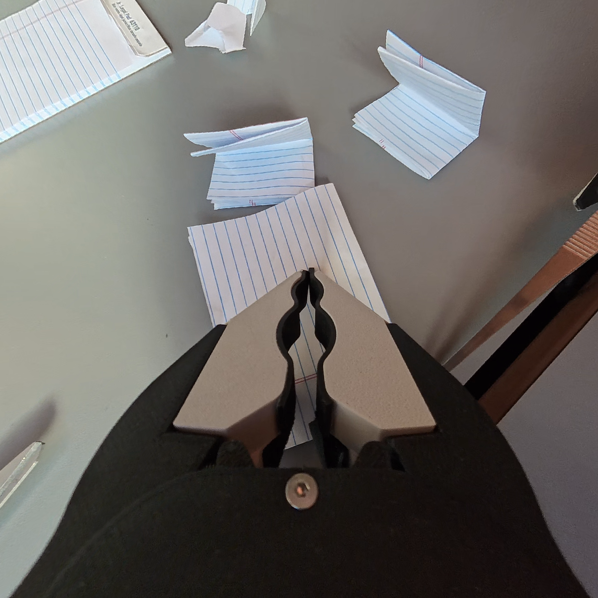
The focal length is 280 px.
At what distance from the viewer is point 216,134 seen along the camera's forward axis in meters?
0.172

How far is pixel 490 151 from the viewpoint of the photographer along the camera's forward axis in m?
0.163

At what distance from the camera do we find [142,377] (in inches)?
5.94

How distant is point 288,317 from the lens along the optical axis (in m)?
0.100

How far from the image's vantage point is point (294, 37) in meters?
0.209

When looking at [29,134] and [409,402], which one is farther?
[29,134]

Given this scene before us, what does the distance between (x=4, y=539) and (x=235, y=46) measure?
0.320 metres

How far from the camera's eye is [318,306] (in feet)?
0.348

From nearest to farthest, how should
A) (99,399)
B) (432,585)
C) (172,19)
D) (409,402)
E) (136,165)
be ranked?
1. (432,585)
2. (409,402)
3. (99,399)
4. (136,165)
5. (172,19)

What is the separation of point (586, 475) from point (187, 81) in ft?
1.078

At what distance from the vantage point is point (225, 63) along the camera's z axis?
21.0 centimetres

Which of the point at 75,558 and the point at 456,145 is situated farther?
the point at 456,145

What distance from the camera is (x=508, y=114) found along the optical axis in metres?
0.168

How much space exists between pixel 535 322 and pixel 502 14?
0.225 meters

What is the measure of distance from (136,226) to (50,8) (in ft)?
0.782

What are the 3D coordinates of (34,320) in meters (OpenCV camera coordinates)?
(-0.153, 0.012, 0.169)

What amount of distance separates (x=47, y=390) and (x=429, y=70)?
260 millimetres

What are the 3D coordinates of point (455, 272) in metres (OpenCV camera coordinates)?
(0.085, -0.014, 0.146)

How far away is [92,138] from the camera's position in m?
0.204

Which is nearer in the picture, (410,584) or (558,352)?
(410,584)

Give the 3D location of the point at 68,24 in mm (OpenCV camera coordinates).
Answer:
(-189, -225, 236)

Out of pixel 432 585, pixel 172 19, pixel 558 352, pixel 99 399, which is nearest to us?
pixel 432 585

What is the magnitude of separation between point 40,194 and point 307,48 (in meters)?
0.215
